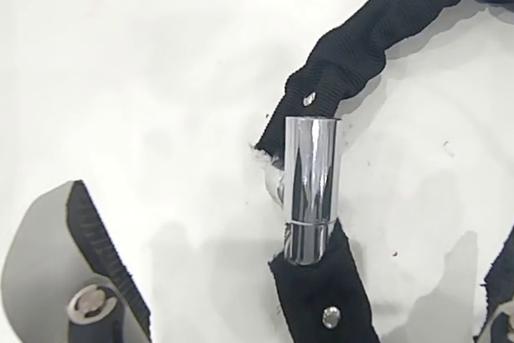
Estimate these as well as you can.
Input: How far does the chrome cylinder @ (309, 190) extend at its longest?
(A) 27 millimeters
(B) 48 millimeters
Output: B
Input: I'm wondering whether the chrome cylinder @ (309, 190) is less wide than 30 millimeters.
(A) Yes
(B) No
Output: A
Input: what is distance of the chrome cylinder @ (309, 190) to the camera
(A) 39 millimeters
(B) 21 millimeters
(C) 70 millimeters
(D) 127 millimeters
Output: D
